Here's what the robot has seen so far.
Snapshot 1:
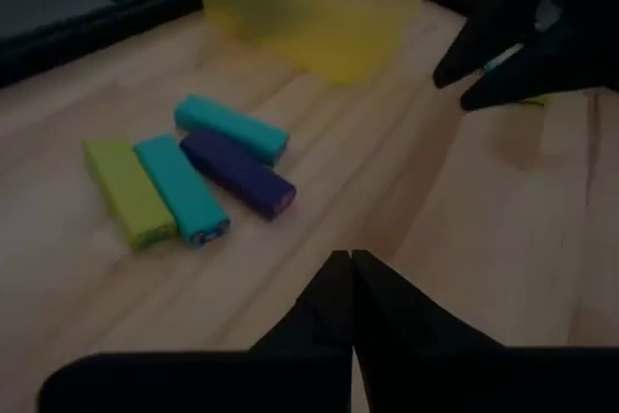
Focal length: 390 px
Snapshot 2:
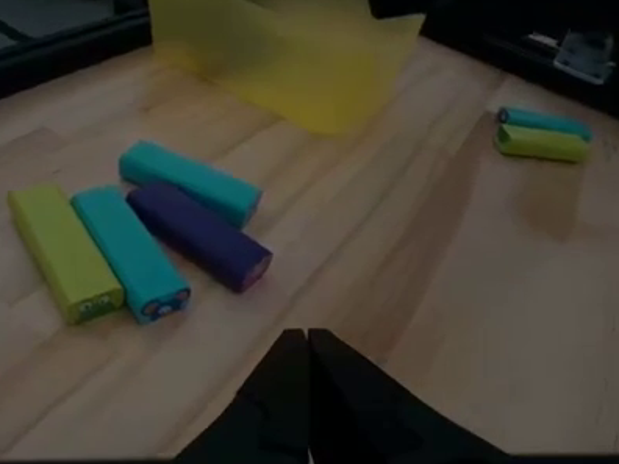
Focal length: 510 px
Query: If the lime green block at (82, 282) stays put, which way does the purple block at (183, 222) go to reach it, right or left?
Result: Left.
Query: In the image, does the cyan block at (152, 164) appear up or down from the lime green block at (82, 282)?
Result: Up.
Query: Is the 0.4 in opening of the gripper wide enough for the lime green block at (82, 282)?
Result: No.
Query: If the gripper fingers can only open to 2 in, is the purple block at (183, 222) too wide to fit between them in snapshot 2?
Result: No.
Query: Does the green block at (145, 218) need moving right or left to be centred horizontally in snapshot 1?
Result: Right.
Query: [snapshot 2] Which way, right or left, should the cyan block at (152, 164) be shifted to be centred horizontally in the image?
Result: Right.
